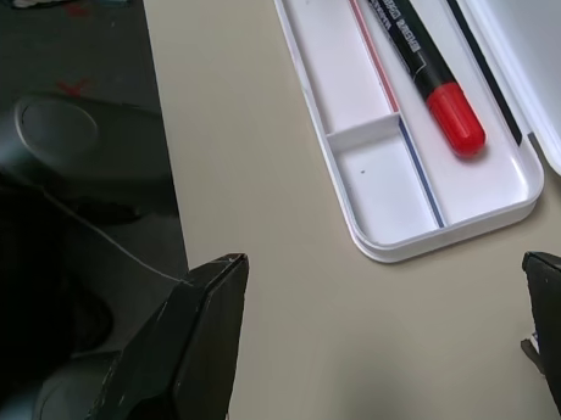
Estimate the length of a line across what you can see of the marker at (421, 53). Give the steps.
Actual size ≈ 1.7 cm
Edges: (403, 65), (435, 46)
Size in the image = √((435 - 403)² + (65 - 46)²) = 37 px
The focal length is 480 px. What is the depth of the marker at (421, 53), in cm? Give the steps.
Depth = focal length × actual size / size in the image = 480 × 1.7 / 37 = 22.1 cm
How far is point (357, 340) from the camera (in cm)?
20.2
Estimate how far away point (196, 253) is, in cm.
22.1
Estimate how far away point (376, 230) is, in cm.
21.4
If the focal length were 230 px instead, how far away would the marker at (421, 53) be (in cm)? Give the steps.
Depth = focal length × actual size / size in the image = 230 × 1.7 / 37 = 10.6 cm
